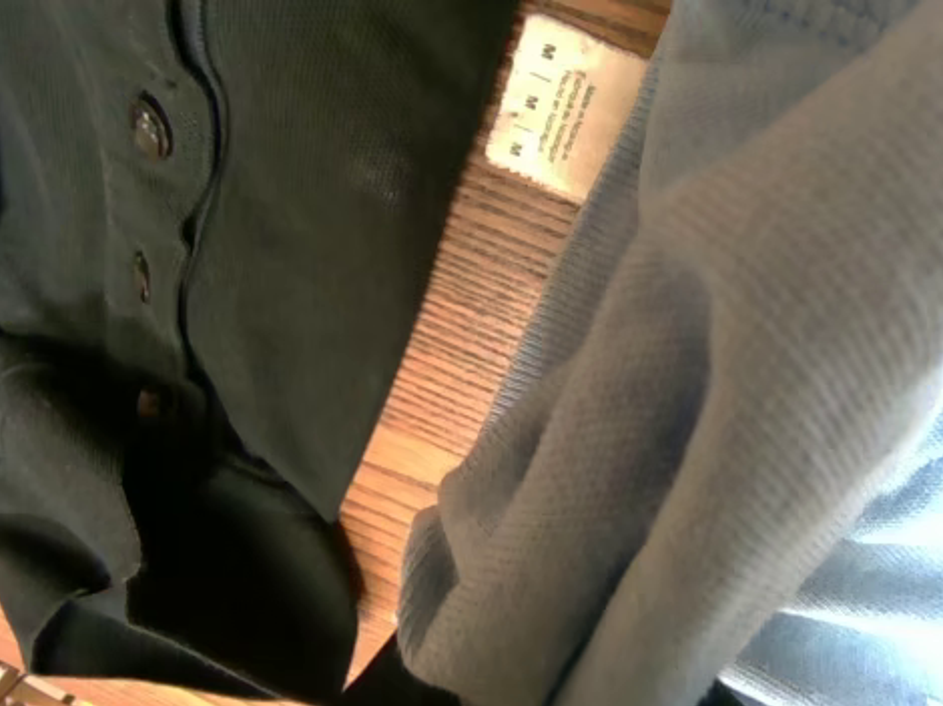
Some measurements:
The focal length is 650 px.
Is the black garment at (183,159) positioned to the left or right of the gripper in this frame? Answer: left
Along the gripper's pointing direction, how far is the fingertip plane from the black garment at (183,159)? Answer: approximately 0.056 meters
Is the black garment at (183,159) higher or lower than the gripper's aim point in the wrist camera, and by what distance? Answer: up: 0.053 meters
